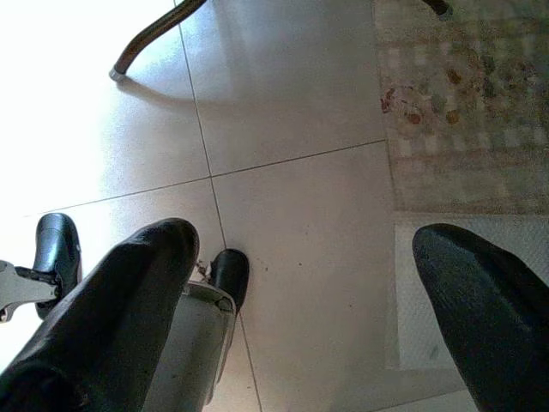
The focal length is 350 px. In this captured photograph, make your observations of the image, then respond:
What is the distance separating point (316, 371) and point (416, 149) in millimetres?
460

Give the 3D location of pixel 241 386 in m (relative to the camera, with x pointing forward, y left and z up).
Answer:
(0.642, 0.063, -0.344)

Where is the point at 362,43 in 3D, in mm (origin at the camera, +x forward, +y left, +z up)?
(642, -164, 300)

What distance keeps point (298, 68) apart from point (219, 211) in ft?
0.99

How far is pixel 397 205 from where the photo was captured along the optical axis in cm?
64.8

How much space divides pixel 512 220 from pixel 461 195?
0.11 m

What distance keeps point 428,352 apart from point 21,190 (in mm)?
807

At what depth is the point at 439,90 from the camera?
0.65 metres

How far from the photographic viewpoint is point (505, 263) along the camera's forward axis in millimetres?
72

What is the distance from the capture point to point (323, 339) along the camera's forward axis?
646 millimetres

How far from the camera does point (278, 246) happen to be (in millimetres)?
637

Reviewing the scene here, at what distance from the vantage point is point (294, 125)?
2.083 ft

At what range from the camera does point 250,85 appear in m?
0.63

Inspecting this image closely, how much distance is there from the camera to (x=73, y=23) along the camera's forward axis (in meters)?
0.61

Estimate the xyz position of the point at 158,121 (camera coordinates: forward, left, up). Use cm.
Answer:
(62.0, 21.1, 14.8)

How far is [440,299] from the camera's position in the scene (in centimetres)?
8.9

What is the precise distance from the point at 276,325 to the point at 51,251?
1.381 feet

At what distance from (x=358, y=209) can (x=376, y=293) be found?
0.16 m
